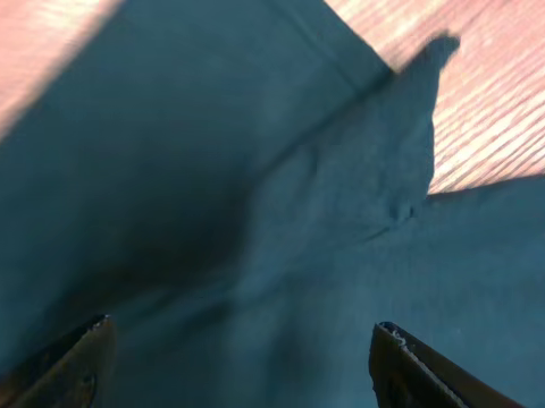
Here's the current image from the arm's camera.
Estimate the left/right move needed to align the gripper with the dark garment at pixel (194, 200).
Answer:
21 millimeters left
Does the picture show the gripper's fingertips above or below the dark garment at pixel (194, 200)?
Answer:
below
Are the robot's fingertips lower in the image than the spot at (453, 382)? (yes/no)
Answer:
no
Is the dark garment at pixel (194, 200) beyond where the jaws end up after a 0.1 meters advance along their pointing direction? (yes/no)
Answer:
no
